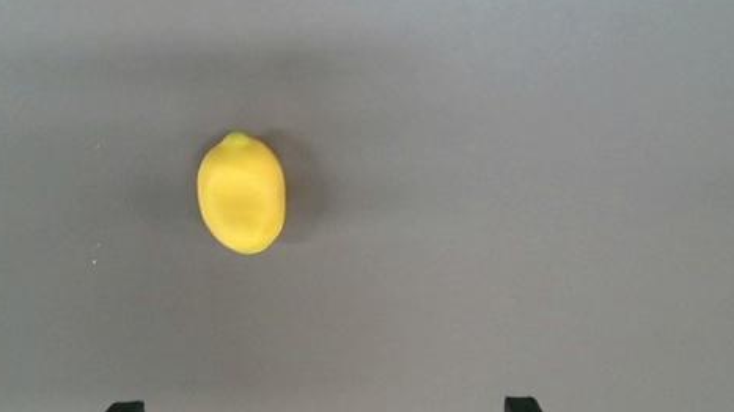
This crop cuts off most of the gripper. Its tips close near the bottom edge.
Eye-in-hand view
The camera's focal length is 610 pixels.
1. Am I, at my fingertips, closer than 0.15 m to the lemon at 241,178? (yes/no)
No
